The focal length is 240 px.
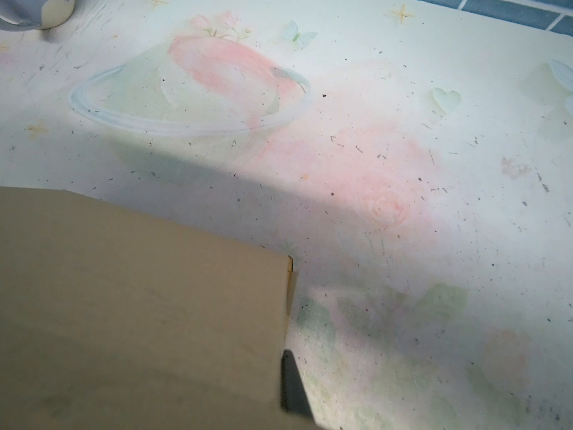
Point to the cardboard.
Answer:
(92,297)

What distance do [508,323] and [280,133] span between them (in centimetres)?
27.6

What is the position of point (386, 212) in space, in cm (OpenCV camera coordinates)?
(10.2, -0.1, 25.3)

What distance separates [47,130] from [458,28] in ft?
1.719

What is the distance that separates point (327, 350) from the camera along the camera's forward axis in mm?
207

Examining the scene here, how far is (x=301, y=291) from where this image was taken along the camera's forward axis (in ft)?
0.723

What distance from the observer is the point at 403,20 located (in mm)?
348

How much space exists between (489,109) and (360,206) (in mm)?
206

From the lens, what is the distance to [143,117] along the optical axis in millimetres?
272

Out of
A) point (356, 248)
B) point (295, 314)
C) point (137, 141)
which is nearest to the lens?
point (295, 314)

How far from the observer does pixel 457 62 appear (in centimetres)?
32.9

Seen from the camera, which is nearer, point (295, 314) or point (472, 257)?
point (295, 314)

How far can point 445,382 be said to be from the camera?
20.6 centimetres

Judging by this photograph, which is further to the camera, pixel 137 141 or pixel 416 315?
pixel 137 141

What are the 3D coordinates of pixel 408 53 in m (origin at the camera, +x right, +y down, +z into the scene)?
(0.156, -0.193, 0.328)

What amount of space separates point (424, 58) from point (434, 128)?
101mm

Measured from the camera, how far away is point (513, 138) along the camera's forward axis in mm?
293

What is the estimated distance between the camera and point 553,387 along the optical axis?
0.690 ft
